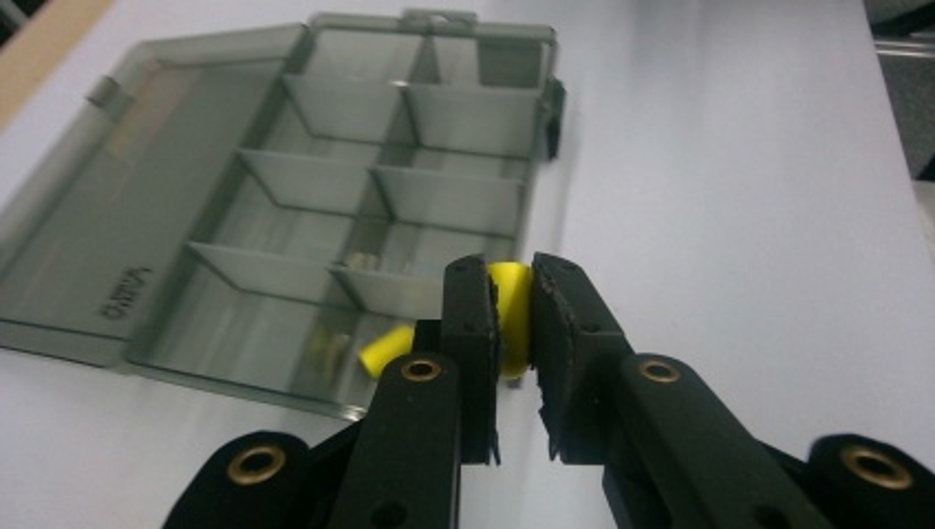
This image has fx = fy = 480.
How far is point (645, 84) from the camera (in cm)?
26.9
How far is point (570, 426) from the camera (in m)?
0.07
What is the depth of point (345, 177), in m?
0.21
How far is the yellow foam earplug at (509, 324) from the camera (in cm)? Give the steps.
Actual span: about 2.2 cm
Endpoints: (509, 263), (509, 378)
Span in the image = 378 - 263 = 115 px
Distance = focal length * actual span / span in the image = 480 * 2.2 / 115 = 9.2 cm
